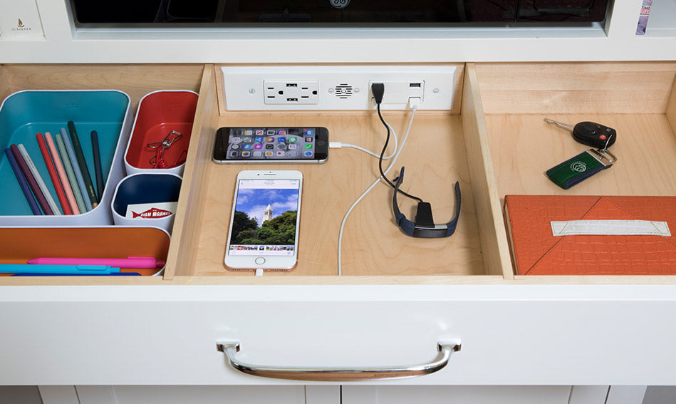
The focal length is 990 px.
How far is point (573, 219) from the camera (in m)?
1.051
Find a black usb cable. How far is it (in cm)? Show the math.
Pixel: (378, 100)
Endpoints: (374, 83), (401, 194)
Apparent span = sqrt((401 - 374)^2 + (194 - 83)^2) = 114 px
True span ≈ 13.7 cm
Depth = focal length * true span / apparent span = 990 * 13.7 / 114 = 119.0 cm
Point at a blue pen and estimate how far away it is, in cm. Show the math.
Pixel: (78, 275)
Endpoints: (10, 275), (139, 273)
Apparent span = sqrt((139 - 10)^2 + (275 - 273)^2) = 129 px
True span ≈ 13.7 cm
Depth = focal length * true span / apparent span = 990 * 13.7 / 129 = 105.1 cm
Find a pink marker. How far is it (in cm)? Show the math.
Pixel: (104, 261)
Endpoints: (28, 261), (165, 262)
Apparent span = sqrt((165 - 28)^2 + (262 - 261)^2) = 137 px
True span ≈ 14.5 cm
Depth = focal length * true span / apparent span = 990 * 14.5 / 137 = 104.8 cm
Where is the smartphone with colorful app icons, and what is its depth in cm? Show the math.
Pixel: (271, 145)
Endpoints: (214, 145), (327, 144)
Apparent span = sqrt((327 - 214)^2 + (145 - 144)^2) = 113 px
True span ≈ 13.3 cm
Depth = focal length * true span / apparent span = 990 * 13.3 / 113 = 116.5 cm
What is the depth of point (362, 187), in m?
1.129
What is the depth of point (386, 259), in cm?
105.8
